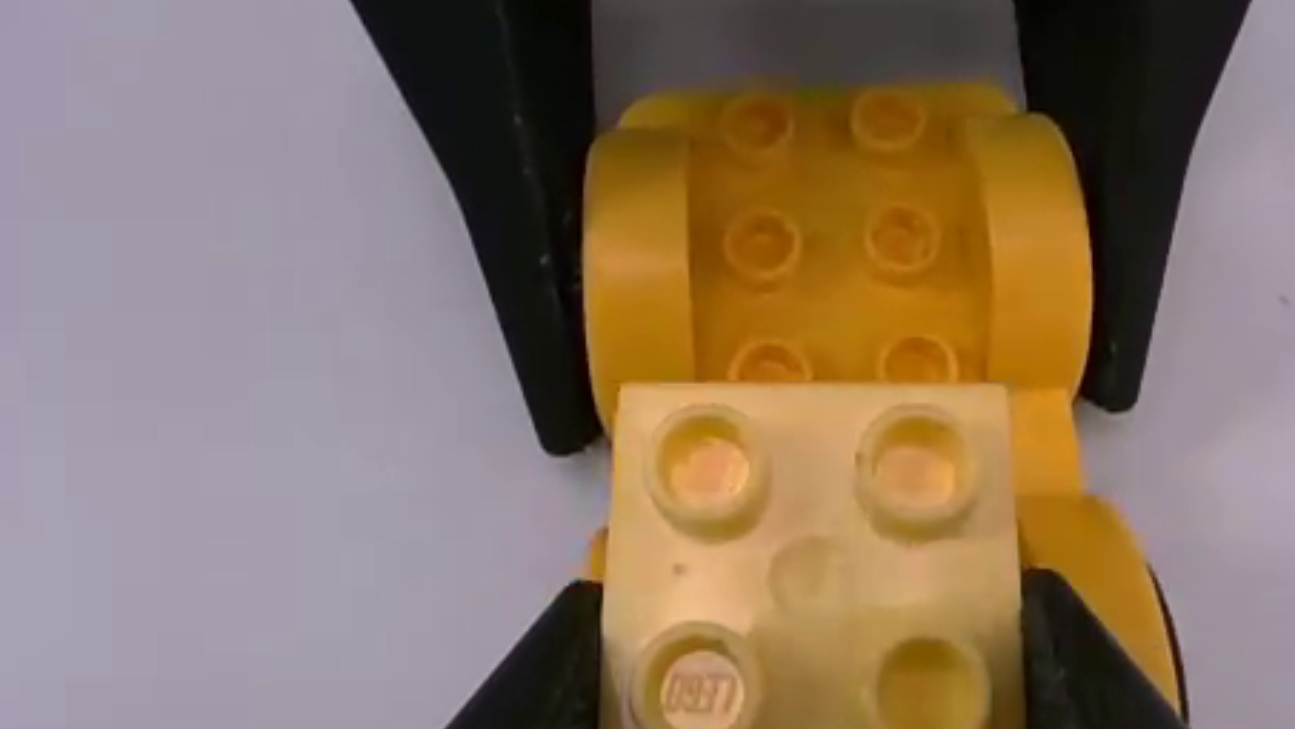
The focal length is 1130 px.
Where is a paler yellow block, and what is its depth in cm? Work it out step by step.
Position in the image: (813, 704)
Edge pixels: (604, 644), (1019, 644)
Span in the image = 1019 - 604 = 415 px
True span ≈ 3.1 cm
Distance = focal length * true span / span in the image = 1130 * 3.1 / 415 = 8.4 cm
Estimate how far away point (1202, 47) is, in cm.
11.5
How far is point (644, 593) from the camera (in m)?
0.086
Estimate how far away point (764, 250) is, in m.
0.130
